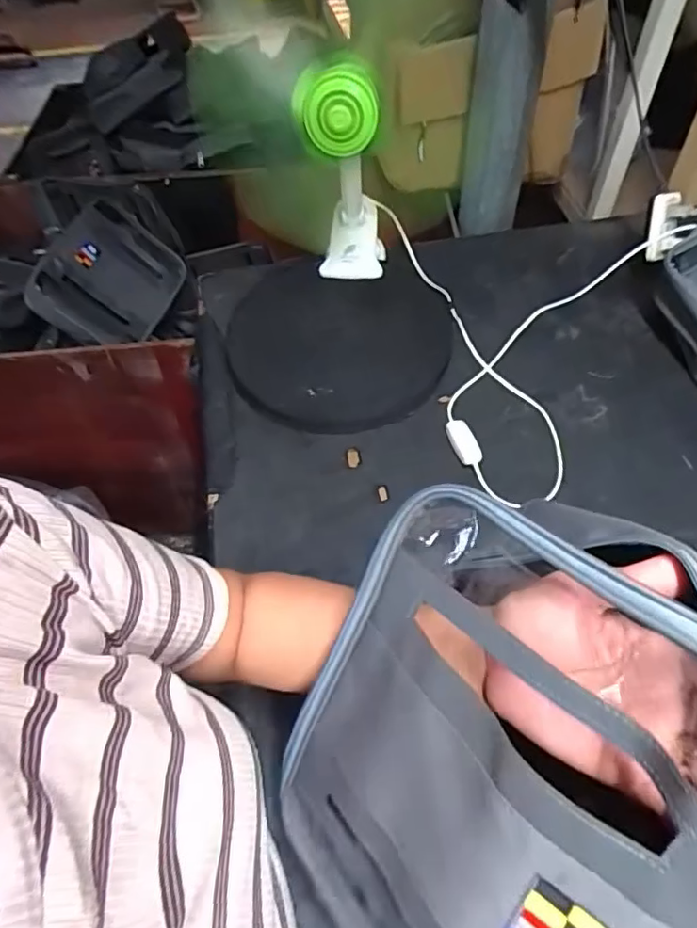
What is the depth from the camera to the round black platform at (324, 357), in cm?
71.5
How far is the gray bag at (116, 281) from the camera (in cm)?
114.2
